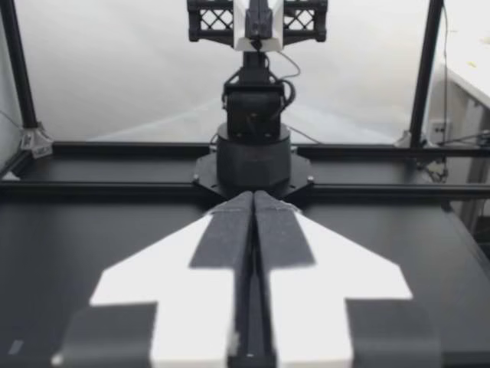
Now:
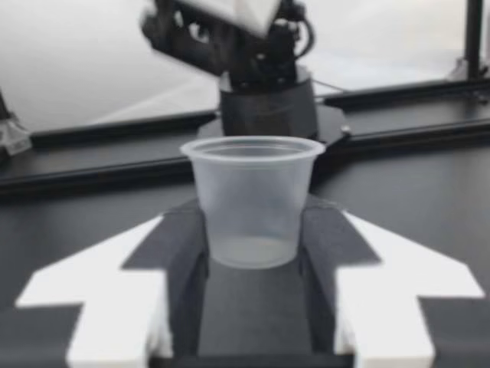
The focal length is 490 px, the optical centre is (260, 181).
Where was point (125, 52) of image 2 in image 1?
[138, 83]
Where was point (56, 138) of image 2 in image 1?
[73, 149]
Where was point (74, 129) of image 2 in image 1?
[89, 144]
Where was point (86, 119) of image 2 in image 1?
[95, 133]
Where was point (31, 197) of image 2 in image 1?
[57, 199]
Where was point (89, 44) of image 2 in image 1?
[109, 72]
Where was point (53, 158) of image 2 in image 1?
[71, 167]
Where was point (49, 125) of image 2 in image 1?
[63, 134]
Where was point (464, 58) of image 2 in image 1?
[409, 131]
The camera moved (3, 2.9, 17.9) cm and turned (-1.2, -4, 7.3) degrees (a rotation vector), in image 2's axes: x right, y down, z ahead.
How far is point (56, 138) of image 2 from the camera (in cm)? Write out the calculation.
Match in image 1: (73, 149)
Lens distortion: small
With the camera's turn undone = (73, 149) rotated by (1.2, 4, -7.3) degrees = (108, 161)
Parallax in x = 108 - 56 = 52 px
Pixels from centre = 108 - 260 = -152 px
Depth = (focal length * move right - pixels from centre * move ahead) / parallax = (490 * 3 - (-152) * 17.9) / 52 = (1470 - (-2720.8)) / 52 = 4190.8 / 52 = 80.6 cm
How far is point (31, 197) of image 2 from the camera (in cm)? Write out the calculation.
Match in image 1: (57, 199)
Lens distortion: small
With the camera's turn undone = (57, 199) rotated by (1.2, 4, -7.3) degrees = (99, 211)
Parallax in x = 99 - 31 = 68 px
Pixels from centre = 99 - 260 = -161 px
Depth = (focal length * move right - pixels from centre * move ahead) / parallax = (490 * 3 - (-161) * 17.9) / 68 = (1470 - (-2881.9)) / 68 = 4351.9 / 68 = 64.0 cm
